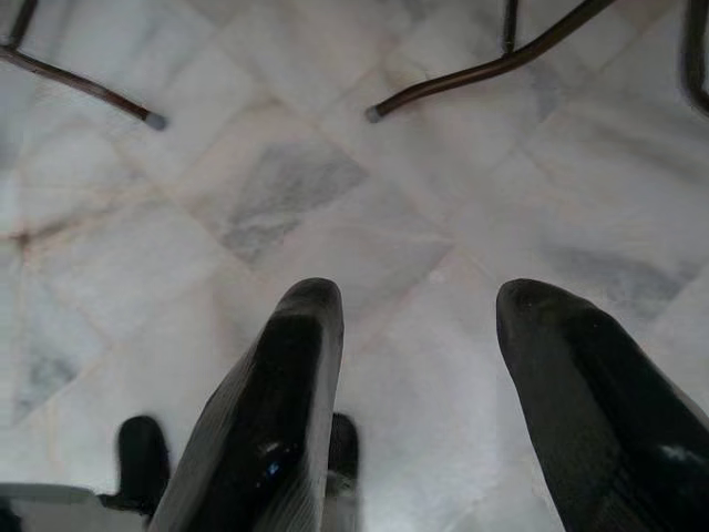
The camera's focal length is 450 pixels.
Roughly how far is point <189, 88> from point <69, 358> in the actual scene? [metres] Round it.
Close to 0.53 m.
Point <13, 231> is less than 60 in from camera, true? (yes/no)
Yes
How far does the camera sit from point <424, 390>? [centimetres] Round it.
Approximately 65 cm.
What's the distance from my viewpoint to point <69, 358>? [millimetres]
About 710 mm.
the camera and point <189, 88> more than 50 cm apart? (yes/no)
Yes
